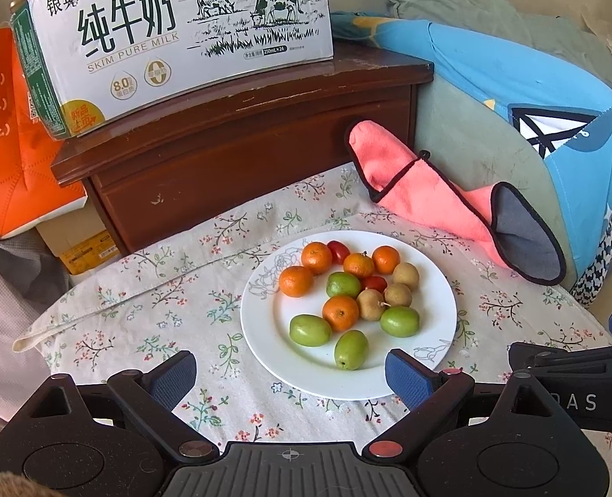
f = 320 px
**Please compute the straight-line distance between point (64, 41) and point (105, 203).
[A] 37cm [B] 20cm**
[B]

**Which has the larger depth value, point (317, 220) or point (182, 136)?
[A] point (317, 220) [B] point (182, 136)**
[A]

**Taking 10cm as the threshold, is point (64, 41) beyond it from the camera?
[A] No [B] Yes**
[B]

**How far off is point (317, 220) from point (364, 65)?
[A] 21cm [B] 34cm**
[A]

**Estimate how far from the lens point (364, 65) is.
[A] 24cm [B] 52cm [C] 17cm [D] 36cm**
[D]

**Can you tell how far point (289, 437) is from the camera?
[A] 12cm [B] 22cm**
[B]

